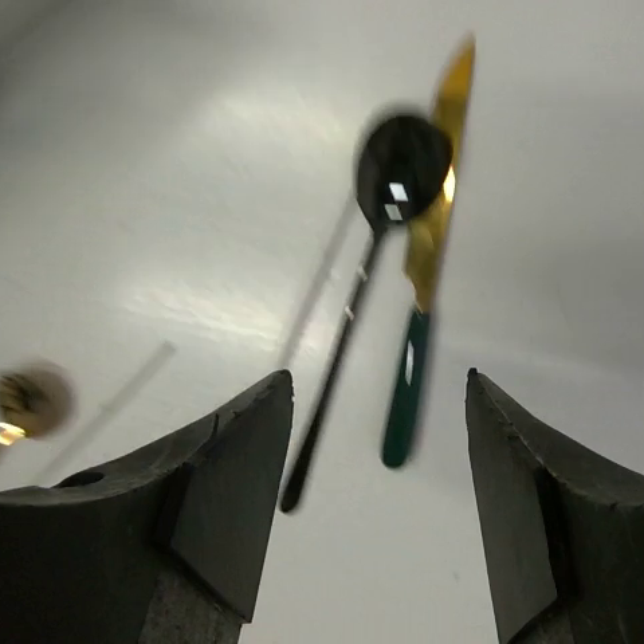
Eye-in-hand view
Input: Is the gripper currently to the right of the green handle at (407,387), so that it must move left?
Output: No.
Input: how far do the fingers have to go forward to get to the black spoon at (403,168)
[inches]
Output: Measured along the approach axis, the fingertips are short of the black spoon at (403,168) by 4.1in.
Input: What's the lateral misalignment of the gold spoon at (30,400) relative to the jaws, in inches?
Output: The lateral offset of the gold spoon at (30,400) from the gripper fingertips is 7.8in left.
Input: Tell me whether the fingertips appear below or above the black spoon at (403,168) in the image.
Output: The fingertips appear below the black spoon at (403,168) in the image.
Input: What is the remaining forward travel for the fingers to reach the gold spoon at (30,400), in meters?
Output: The approach depth from the fingertips to the gold spoon at (30,400) is about 0.067m.
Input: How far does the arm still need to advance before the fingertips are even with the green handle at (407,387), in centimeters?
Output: Ignoring sideways offset, the green handle at (407,387) is ahead of the fingertips along the gripper's pointing direction by 5.6cm.
